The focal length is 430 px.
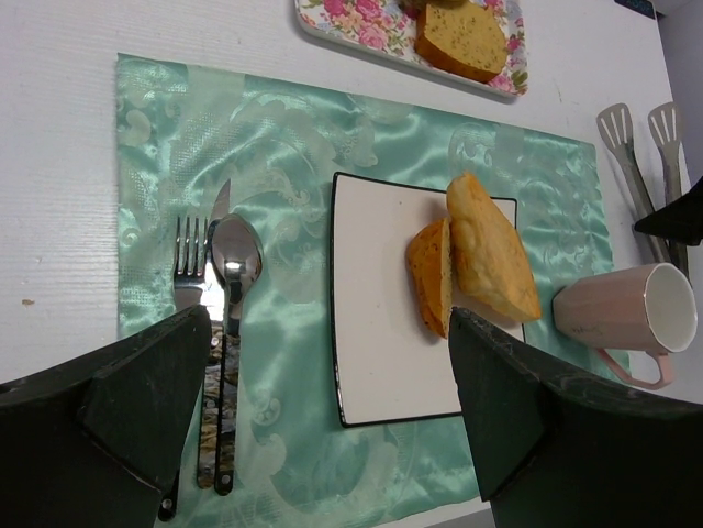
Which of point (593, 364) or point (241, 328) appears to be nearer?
point (241, 328)

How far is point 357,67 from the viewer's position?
1.414 feet

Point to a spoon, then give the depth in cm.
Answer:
[236,259], 34.1 cm

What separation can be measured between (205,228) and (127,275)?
0.067 metres

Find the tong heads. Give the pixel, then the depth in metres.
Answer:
[632, 165], 0.601 metres

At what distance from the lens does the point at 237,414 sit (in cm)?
32.6

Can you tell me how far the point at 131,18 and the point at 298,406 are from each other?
340 millimetres

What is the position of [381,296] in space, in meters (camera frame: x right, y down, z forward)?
(0.034, 0.025, 0.384)

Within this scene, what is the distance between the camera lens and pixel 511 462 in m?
0.095

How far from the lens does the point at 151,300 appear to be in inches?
12.26

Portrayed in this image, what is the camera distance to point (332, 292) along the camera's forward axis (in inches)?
14.25

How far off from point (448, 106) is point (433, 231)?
17.8 centimetres

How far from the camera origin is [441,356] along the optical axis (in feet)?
1.313

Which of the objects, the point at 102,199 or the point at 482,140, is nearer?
the point at 102,199

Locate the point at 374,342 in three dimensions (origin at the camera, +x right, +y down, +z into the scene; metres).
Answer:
(0.027, 0.064, 0.372)

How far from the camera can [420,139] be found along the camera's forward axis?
44.1cm

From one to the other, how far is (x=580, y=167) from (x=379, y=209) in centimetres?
31.8

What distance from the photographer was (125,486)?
0.300 feet

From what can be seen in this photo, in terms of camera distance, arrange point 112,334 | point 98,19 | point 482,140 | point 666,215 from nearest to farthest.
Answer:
point 112,334
point 98,19
point 482,140
point 666,215

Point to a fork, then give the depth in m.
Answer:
[189, 259], 0.328 m
